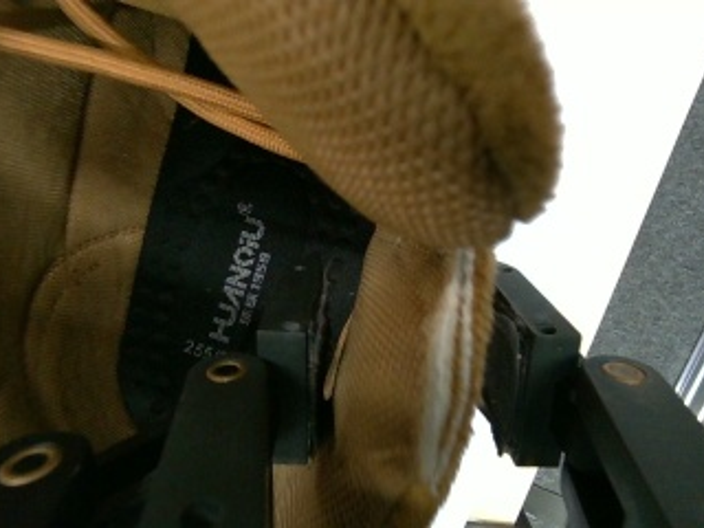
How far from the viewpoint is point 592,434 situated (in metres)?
0.066

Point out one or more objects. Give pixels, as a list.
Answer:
- padded wall (405, 331)

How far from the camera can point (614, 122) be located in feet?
0.644

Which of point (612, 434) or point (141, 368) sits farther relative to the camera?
point (141, 368)

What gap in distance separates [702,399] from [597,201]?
954 millimetres

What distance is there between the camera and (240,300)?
15.3cm

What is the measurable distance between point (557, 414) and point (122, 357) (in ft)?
0.400

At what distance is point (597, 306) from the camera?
21.6 centimetres

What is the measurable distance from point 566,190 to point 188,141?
0.494 ft

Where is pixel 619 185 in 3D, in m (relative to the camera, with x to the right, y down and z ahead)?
(0.115, -0.034, 0.205)

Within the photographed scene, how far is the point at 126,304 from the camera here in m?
0.142

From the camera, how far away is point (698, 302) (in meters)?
0.870

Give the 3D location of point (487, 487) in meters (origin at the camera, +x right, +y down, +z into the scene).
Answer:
(0.067, 0.111, 0.236)

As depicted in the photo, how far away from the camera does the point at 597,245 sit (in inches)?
8.28

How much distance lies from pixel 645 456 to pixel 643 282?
94.9cm

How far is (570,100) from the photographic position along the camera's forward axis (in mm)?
192

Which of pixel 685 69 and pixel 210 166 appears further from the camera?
pixel 685 69

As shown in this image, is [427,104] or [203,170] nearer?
[427,104]
